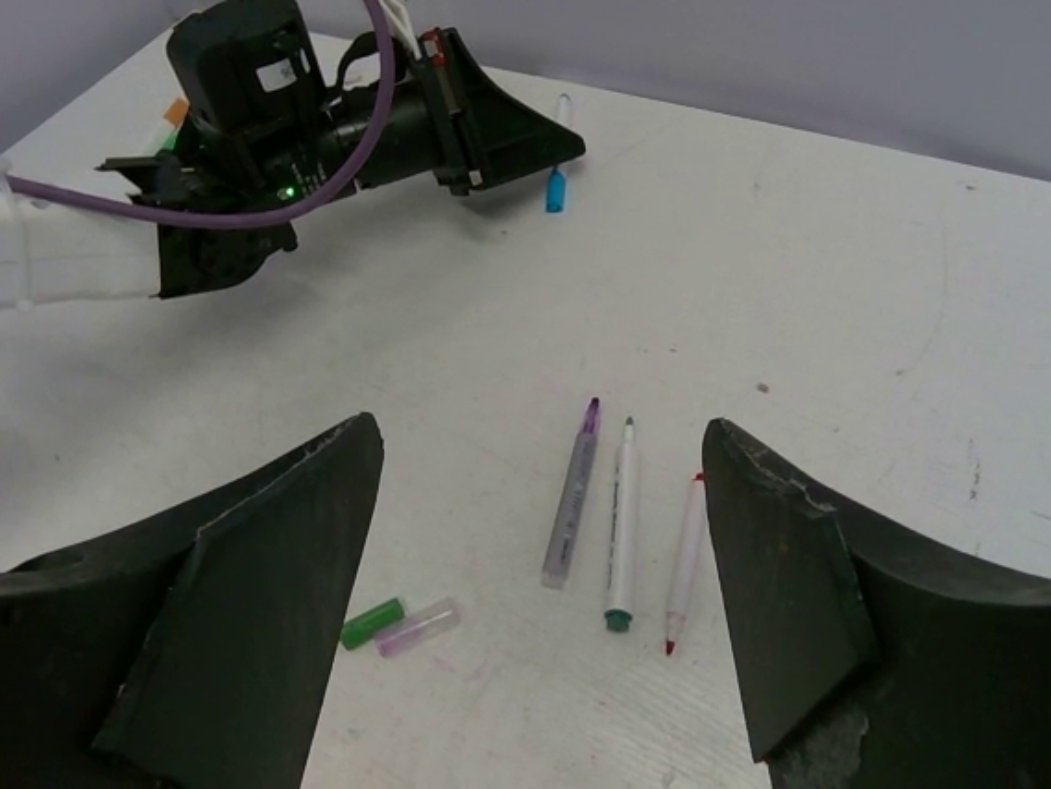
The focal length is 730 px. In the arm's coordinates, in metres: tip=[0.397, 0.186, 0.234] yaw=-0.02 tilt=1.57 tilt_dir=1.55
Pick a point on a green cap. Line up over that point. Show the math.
Green cap: at (361, 627)
Where the gripper would land: (626, 703)
Gap right in the image: about -0.124 m
Gap up in the image: about 0.035 m
Image right, in the arm's axes = (cos(yaw), sin(yaw)) = (cos(-0.02), sin(-0.02)) = (1.000, -0.020)
Image up, in the arm's axes = (-sin(yaw), cos(yaw)) = (0.020, 1.000)
Move = gap right * image right + gap up * image up = -0.124 * (1.000, -0.020) + 0.035 * (0.020, 1.000) = (-0.123, 0.037) m
Goal = tip + move = (0.397, 0.186) + (-0.123, 0.037) = (0.274, 0.223) m
Length of the move = sqrt((-0.123)^2 + 0.037^2) = 0.128 m
Lined up before the move (within 0.02 m)? 0.128 >= 0.02, so no
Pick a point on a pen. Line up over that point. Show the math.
Pen: at (575, 492)
Where the gripper would land: (626, 703)
Gap right in the image: about -0.021 m
Gap up in the image: about 0.098 m
Image right, in the arm's axes = (cos(yaw), sin(yaw)) = (cos(-0.02), sin(-0.02)) = (1.000, -0.020)
Image up, in the arm's axes = (-sin(yaw), cos(yaw)) = (0.020, 1.000)
Move = gap right * image right + gap up * image up = -0.021 * (1.000, -0.020) + 0.098 * (0.020, 1.000) = (-0.019, 0.098) m
Goal = tip + move = (0.397, 0.186) + (-0.019, 0.098) = (0.378, 0.284) m
Length of the move = sqrt((-0.019)^2 + 0.098^2) = 0.100 m
Lined up before the move (within 0.02 m)? 0.100 >= 0.02, so no
